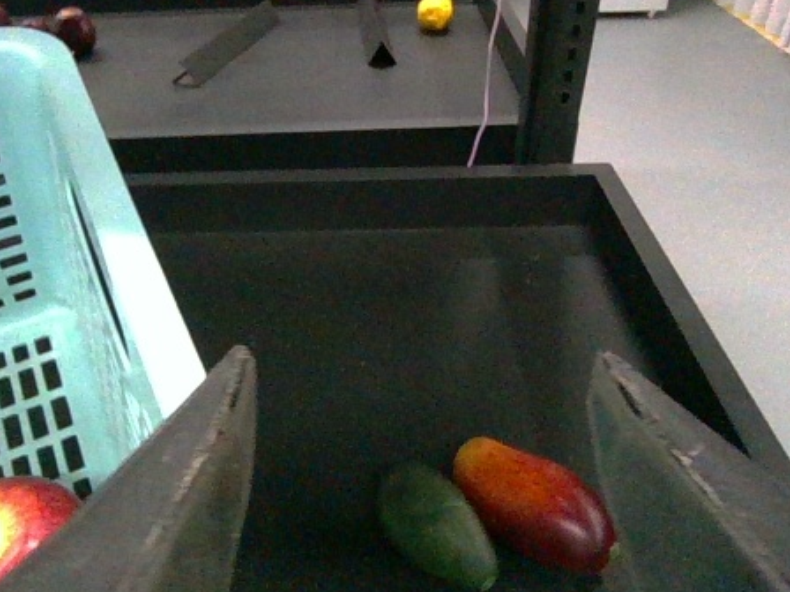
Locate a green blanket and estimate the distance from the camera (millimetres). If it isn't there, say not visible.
not visible
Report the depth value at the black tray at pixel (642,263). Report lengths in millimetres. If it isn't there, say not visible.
~652mm
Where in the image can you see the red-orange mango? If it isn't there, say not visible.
(535,501)
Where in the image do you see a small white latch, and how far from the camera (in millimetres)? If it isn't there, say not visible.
not visible
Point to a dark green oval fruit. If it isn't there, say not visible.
(436,525)
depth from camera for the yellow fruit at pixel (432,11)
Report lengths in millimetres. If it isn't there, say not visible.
~1188mm
